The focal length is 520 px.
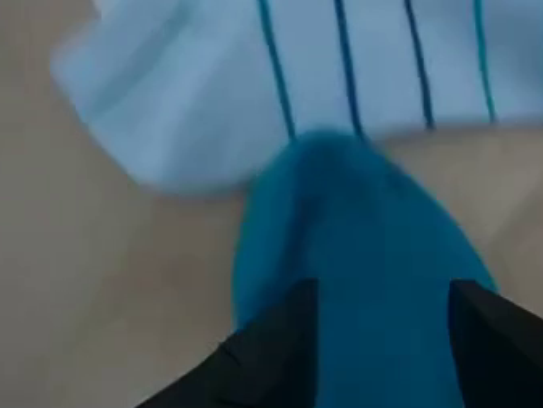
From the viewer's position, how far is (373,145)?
159 millimetres

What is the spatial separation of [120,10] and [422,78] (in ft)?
0.279

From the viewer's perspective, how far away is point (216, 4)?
148mm

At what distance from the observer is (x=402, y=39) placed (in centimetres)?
14.2

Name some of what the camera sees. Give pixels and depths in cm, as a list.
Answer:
- teal cloth [366, 303]: 14.5 cm

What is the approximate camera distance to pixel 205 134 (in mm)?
147

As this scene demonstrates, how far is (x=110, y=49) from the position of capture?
14.7cm

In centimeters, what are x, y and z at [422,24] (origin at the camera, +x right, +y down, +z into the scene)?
(4.2, -5.0, 14.1)

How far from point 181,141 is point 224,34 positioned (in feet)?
0.104

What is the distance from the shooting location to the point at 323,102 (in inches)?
5.78

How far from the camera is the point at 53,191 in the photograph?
16.1cm

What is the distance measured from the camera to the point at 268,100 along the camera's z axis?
5.80 inches

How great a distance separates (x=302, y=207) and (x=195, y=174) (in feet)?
0.100

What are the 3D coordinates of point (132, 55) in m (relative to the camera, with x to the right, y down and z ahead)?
(-0.037, -0.040, 0.147)

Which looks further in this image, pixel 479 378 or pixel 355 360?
pixel 355 360

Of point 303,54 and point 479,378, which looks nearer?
point 479,378

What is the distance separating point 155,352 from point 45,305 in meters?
0.034
